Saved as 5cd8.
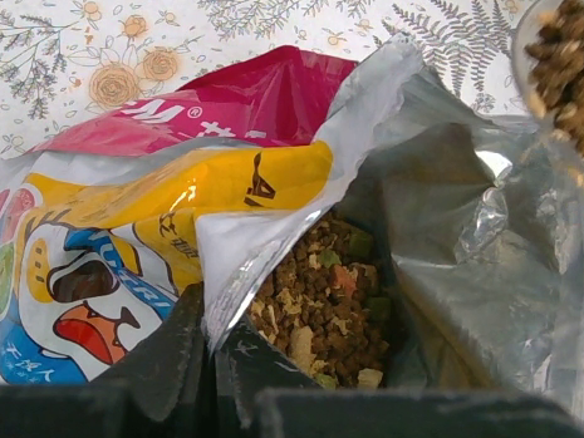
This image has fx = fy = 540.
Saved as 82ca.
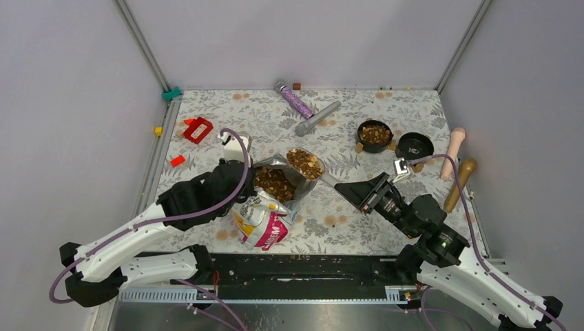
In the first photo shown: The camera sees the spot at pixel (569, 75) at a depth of 136 millimeters.
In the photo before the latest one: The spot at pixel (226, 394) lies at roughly 76 millimeters from the camera.
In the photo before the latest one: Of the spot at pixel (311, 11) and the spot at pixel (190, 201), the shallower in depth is the spot at pixel (190, 201).
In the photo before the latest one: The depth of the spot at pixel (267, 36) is 451 millimeters.
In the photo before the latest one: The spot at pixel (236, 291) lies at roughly 111 millimeters from the camera.
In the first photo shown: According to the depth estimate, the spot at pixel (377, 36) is 476 millimeters from the camera.
